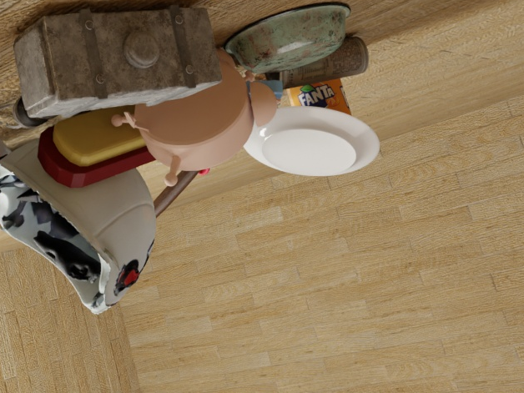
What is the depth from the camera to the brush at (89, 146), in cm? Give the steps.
Edges: (42, 166), (137, 130)
Actual size across the view ≈ 12.1 cm
Size in pixels = √((137 − 42)² + (166 − 130)²) = 102 px
Focal length ≈ 770 px
Distance from the camera = focal length × actual size / size in pixels = 770 × 12.1 / 102 = 91.3 cm
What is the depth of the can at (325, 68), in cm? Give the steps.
Edges: (283, 88), (367, 48)
Actual size across the view ≈ 12.5 cm
Size in pixels = √((367 − 283)² + (88 − 48)²) = 93 px
Distance from the camera = focal length × actual size / size in pixels = 770 × 12.5 / 93 = 103.5 cm
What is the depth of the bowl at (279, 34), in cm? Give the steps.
Edges: (225, 51), (350, 9)
Actual size across the view ≈ 15.7 cm
Size in pixels = √((350 − 225)² + (51 − 9)²) = 132 px
Distance from the camera = focal length × actual size / size in pixels = 770 × 15.7 / 132 = 91.6 cm
